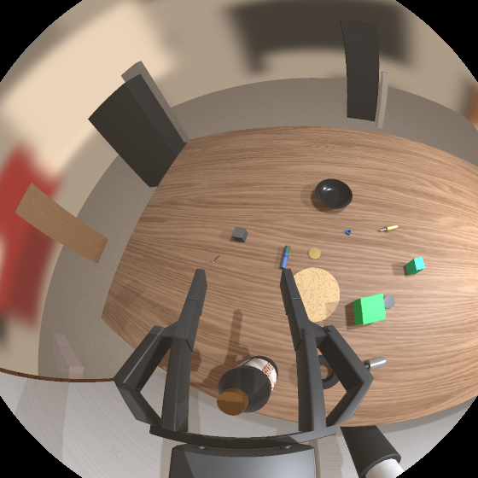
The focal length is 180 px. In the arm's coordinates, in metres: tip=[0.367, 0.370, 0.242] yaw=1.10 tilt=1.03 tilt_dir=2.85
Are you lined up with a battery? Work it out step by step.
Battery: pixel (285, 257)
Going straight down, the gripper lands at: (270, 301)
Offset right in the picture: about 0.034 m
Offset up in the picture: about 0.077 m
Picture right, in the arm's axes = (cos(yaw), sin(yaw)) = (cos(1.10), sin(1.10)) = (0.454, 0.891)
Picture up, in the arm's axes = (-sin(yaw), cos(yaw)) = (-0.891, 0.454)
Move = offset right * picture right + offset up * picture up = 0.034 * (0.454, 0.891) + 0.077 * (-0.891, 0.454) = (-0.053, 0.065) m
Target = tip + move = (0.367, 0.370) + (-0.053, 0.065) = (0.314, 0.435) m
Length of the move = sqrt((-0.053)^2 + 0.065^2) = 0.084 m
Lined up (within 0.02 m)? 0.084 >= 0.02, so no
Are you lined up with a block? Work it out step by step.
Block: pixel (240, 235)
Going straight down, the gripper lands at: (270, 301)
Offset right in the picture: about -0.048 m
Offset up in the picture: about 0.130 m
Picture right, in the arm's axes = (cos(yaw), sin(yaw)) = (cos(1.10), sin(1.10)) = (0.454, 0.891)
Picture up, in the arm's axes = (-sin(yaw), cos(yaw)) = (-0.891, 0.454)
Move = offset right * picture right + offset up * picture up = -0.048 * (0.454, 0.891) + 0.130 * (-0.891, 0.454) = (-0.138, 0.016) m
Target = tip + move = (0.367, 0.370) + (-0.138, 0.016) = (0.229, 0.386) m
Length of the move = sqrt((-0.138)^2 + 0.016^2) = 0.139 m
Lined up (within 0.02 m)? 0.139 >= 0.02, so no
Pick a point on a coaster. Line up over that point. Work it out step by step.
Coaster: pixel (317, 293)
Going straight down, the gripper lands at: (270, 301)
Offset right in the picture: about 0.084 m
Offset up in the picture: about 0.006 m
Picture right, in the arm's axes = (cos(yaw), sin(yaw)) = (cos(1.10), sin(1.10)) = (0.454, 0.891)
Picture up, in the arm's axes = (-sin(yaw), cos(yaw)) = (-0.891, 0.454)
Move = offset right * picture right + offset up * picture up = 0.084 * (0.454, 0.891) + 0.006 * (-0.891, 0.454) = (0.033, 0.078) m
Target = tip + move = (0.367, 0.370) + (0.033, 0.078) = (0.400, 0.448) m
Length of the move = sqrt(0.033^2 + 0.078^2) = 0.085 m
Lined up already (within 0.02 m)? 0.085 >= 0.02, so no
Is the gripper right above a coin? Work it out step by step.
Coin: pixel (314, 253)
Going straight down, the gripper lands at: (270, 301)
Offset right in the picture: about 0.088 m
Offset up in the picture: about 0.081 m
Picture right, in the arm's axes = (cos(yaw), sin(yaw)) = (cos(1.10), sin(1.10)) = (0.454, 0.891)
Picture up, in the arm's axes = (-sin(yaw), cos(yaw)) = (-0.891, 0.454)
Move = offset right * picture right + offset up * picture up = 0.088 * (0.454, 0.891) + 0.081 * (-0.891, 0.454) = (-0.032, 0.115) m
Target = tip + move = (0.367, 0.370) + (-0.032, 0.115) = (0.335, 0.485) m
Length of the move = sqrt((-0.032)^2 + 0.115^2) = 0.119 m
Lined up (within 0.02 m)? 0.119 >= 0.02, so no
